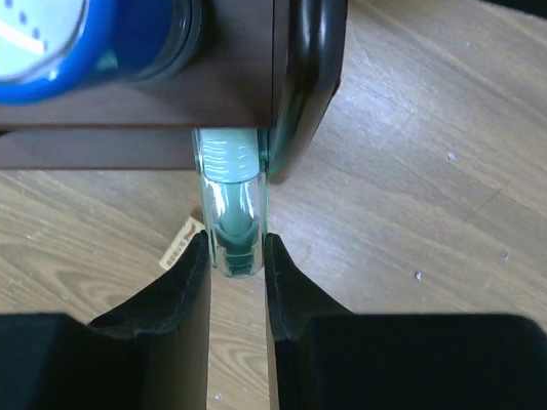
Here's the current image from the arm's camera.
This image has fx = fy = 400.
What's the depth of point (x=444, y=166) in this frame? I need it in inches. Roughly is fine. Depth: 8 inches.
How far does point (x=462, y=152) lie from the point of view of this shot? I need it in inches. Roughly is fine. About 8 inches.
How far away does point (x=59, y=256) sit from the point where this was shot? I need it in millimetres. Point (x=59, y=256) sits about 213 millimetres away.
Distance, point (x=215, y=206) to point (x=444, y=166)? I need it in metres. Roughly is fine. About 0.13 metres apart.
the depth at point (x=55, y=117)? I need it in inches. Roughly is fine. 4 inches, roughly.
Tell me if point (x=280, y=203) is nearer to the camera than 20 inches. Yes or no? Yes
